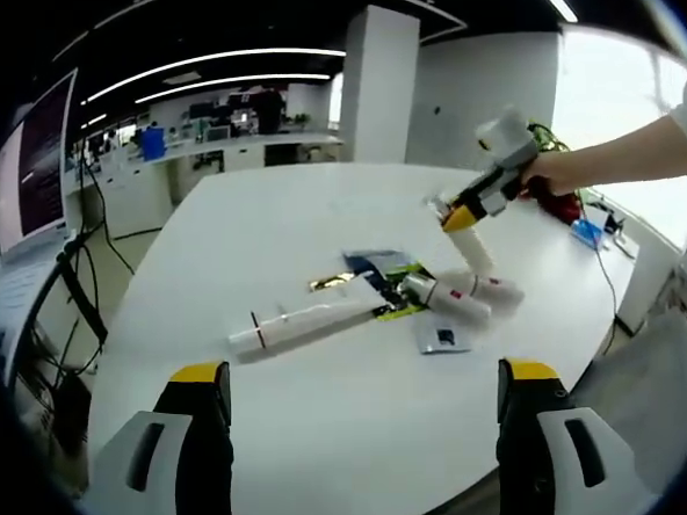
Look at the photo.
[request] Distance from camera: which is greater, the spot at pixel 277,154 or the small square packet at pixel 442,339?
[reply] spot at pixel 277,154
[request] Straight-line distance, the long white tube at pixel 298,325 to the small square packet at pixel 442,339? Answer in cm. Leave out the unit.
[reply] 16.3
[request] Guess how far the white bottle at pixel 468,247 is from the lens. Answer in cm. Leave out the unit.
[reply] 32.9
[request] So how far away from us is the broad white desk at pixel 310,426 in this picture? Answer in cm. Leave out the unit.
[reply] 17.3
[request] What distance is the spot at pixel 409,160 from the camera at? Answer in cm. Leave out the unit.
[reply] 349.9
